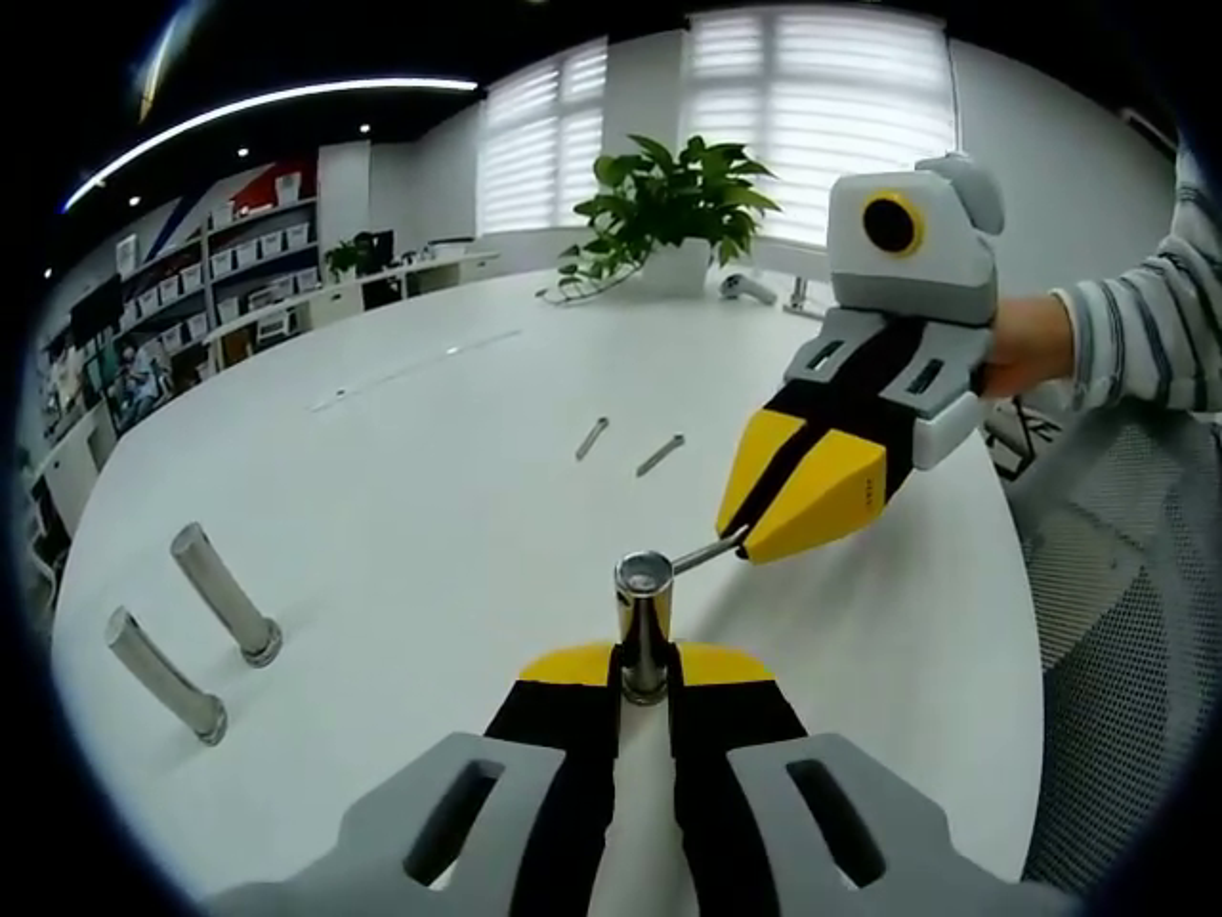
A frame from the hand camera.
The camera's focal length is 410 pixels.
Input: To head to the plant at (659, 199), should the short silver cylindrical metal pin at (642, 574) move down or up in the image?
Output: Up
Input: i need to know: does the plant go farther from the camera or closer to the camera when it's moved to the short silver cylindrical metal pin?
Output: Closer
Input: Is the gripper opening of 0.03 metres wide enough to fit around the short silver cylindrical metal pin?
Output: Yes
